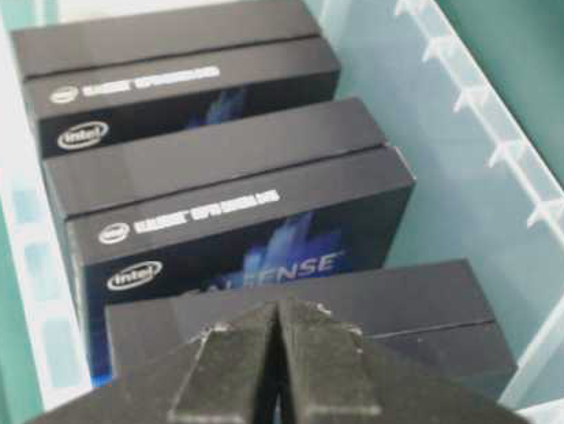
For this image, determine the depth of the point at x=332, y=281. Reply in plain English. The point at x=332, y=281 appears at a camera distance of 32.5 centimetres.
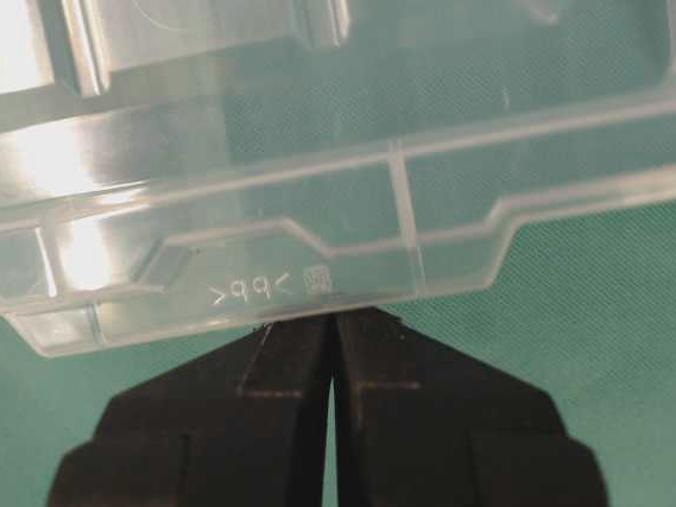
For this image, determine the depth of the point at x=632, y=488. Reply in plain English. The point at x=632, y=488 appears at a camera distance of 26.2 centimetres.
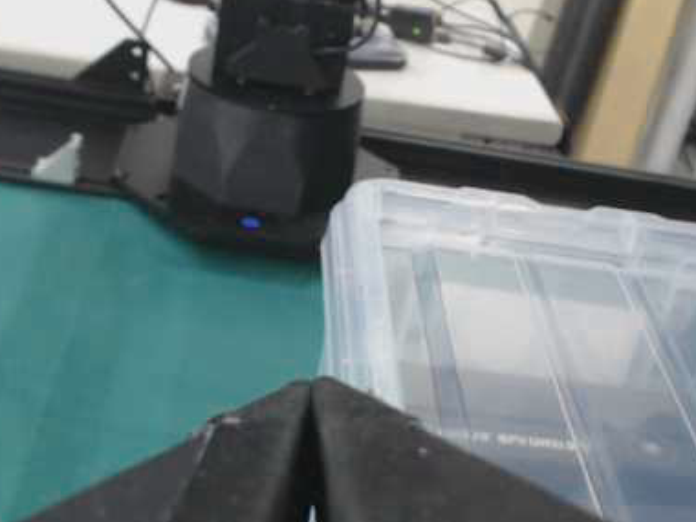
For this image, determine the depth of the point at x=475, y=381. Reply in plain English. The point at x=475, y=381 appears at a camera distance of 46.9 centimetres.
